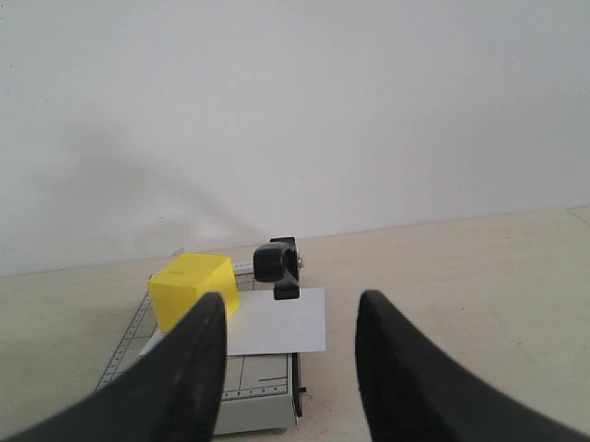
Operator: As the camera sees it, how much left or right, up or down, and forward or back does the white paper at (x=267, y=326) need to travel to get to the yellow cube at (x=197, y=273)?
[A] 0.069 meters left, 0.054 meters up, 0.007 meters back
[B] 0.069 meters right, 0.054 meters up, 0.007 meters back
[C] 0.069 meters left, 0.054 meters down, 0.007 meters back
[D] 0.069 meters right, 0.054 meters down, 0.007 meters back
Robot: A
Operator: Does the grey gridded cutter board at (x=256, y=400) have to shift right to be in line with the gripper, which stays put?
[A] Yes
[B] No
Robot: A
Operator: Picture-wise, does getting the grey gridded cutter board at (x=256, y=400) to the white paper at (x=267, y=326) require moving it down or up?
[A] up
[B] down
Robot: A
